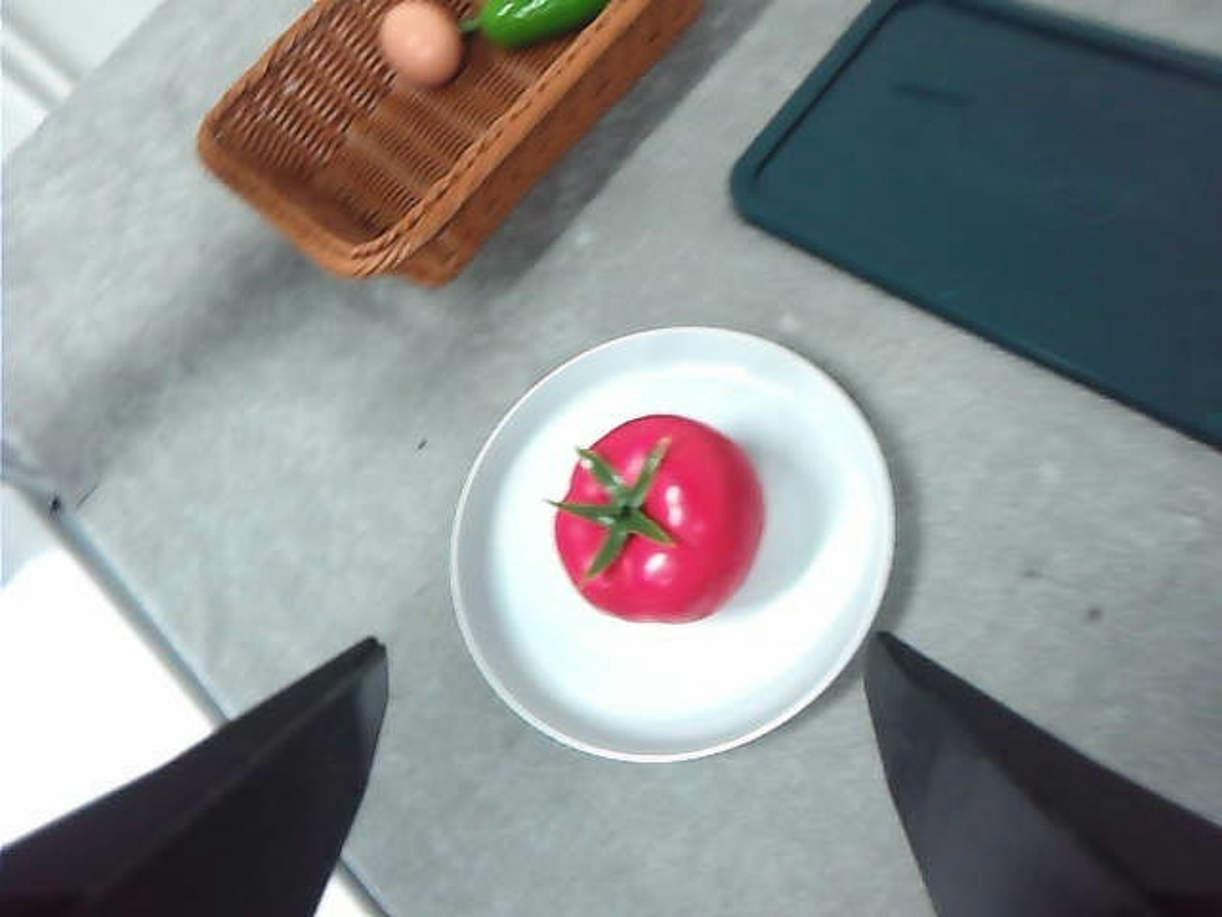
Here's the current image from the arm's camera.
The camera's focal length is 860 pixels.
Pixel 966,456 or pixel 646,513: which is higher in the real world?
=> It's pixel 646,513.
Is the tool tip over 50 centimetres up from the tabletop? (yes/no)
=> No
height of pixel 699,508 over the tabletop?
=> It's 5.6 centimetres up.
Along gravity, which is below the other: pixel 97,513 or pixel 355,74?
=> It's pixel 97,513.
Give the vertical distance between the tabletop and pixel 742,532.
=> Its height is 4.2 centimetres.
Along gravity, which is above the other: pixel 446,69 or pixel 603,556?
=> Pixel 603,556 is higher.
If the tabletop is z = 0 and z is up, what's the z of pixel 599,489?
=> Its height is 5.9 centimetres.
